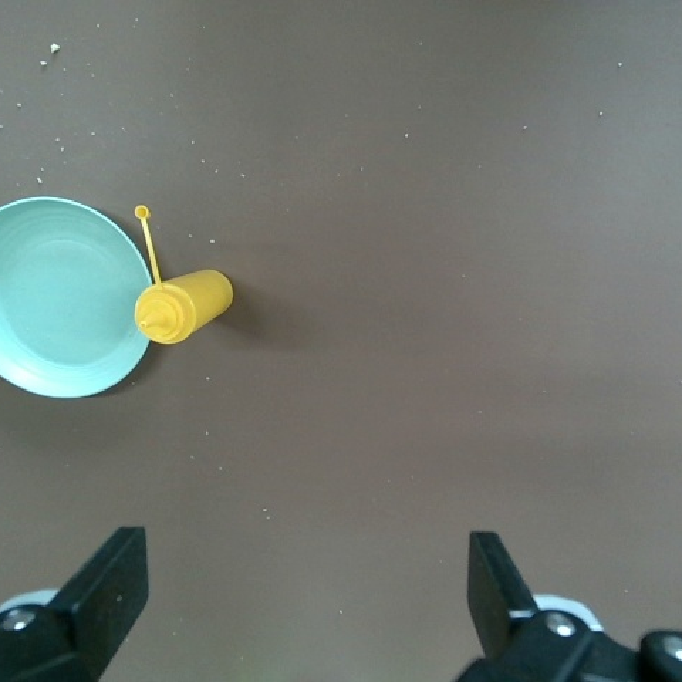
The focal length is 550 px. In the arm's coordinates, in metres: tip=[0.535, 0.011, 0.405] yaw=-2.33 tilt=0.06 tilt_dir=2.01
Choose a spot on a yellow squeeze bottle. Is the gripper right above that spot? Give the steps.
Yellow squeeze bottle: pixel (172, 309)
Where the gripper would land: (342, 335)
Error right in the image ~ -0.122 m
Error up in the image ~ 0.044 m
Image right, in the arm's axes = (cos(yaw), sin(yaw)) = (cos(-2.33), sin(-2.33)) = (-0.688, -0.725)
Image up, in the arm's axes = (-sin(yaw), cos(yaw)) = (0.725, -0.688)
Move = error right * image right + error up * image up = -0.122 * (-0.688, -0.725) + 0.044 * (0.725, -0.688) = (0.116, 0.058) m
Goal = tip + move = (0.535, 0.011) + (0.116, 0.058) = (0.651, 0.069) m
Distance to move = sqrt(0.116**2 + 0.058**2) = 0.130 m
Lined up (within 0.02 m)? 0.130 >= 0.02, so no
